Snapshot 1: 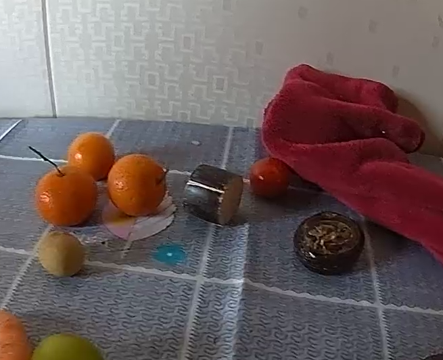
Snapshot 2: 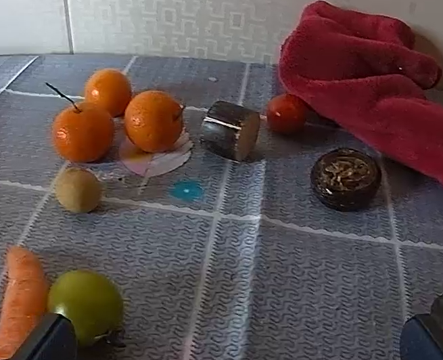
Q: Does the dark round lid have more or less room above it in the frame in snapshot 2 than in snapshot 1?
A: Less.
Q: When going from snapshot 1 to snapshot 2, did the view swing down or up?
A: Down.
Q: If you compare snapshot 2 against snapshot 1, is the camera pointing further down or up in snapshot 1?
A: Up.
